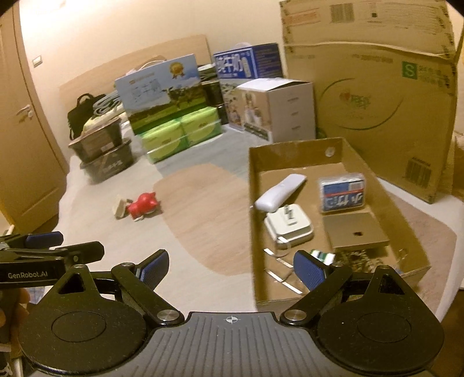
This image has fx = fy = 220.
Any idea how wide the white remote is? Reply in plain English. The width across the white remote works out to 3.3cm.
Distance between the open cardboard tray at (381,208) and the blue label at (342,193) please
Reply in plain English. From the open cardboard tray to the blue label it is 7.0cm.
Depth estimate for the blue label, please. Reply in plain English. The estimated depth of the blue label from the camera is 31.4cm.
